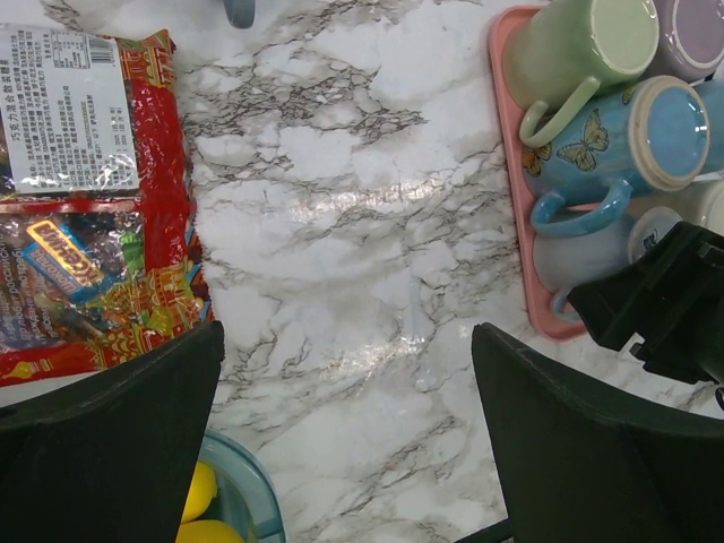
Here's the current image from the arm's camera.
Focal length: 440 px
How far is the handle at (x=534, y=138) from the fingertips along the camera's axes (x right, y forward, z up)? Express x, y, z in centimeters as the signed offset from the fingertips to it.

(14.9, 22.2, 13.5)

